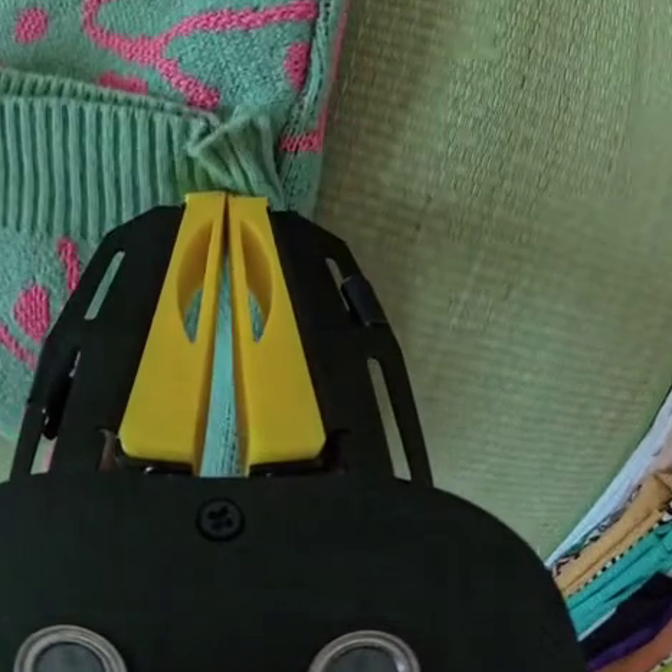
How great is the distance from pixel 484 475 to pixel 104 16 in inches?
12.92

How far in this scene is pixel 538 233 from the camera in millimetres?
192

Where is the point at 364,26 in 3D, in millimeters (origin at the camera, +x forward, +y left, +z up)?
(146, -21, 133)

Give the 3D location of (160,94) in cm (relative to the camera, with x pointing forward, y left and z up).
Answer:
(13.2, 6.9, 9.6)

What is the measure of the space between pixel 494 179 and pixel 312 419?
15.7 centimetres

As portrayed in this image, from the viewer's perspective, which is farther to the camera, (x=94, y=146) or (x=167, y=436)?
(x=94, y=146)

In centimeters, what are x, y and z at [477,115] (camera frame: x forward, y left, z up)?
(16.6, -7.0, 9.4)

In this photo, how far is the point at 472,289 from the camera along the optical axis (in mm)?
201

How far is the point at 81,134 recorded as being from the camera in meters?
0.13

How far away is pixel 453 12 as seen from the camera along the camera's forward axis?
0.474 feet

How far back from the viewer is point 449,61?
6.06 inches

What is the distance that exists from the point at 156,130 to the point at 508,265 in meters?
0.18

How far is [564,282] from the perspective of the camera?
0.20 m

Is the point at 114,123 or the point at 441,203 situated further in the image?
the point at 441,203

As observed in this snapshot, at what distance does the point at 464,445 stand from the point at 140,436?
0.704ft

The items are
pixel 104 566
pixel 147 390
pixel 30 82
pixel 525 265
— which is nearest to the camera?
pixel 104 566

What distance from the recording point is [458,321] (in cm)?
20.8

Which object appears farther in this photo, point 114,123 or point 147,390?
point 114,123

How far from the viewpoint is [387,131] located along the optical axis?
16.7 centimetres

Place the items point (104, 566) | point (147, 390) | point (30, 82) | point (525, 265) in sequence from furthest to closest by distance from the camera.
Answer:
point (525, 265), point (30, 82), point (147, 390), point (104, 566)

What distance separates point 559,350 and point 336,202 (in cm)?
15.1

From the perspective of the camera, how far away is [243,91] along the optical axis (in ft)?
0.43

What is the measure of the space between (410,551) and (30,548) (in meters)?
0.05
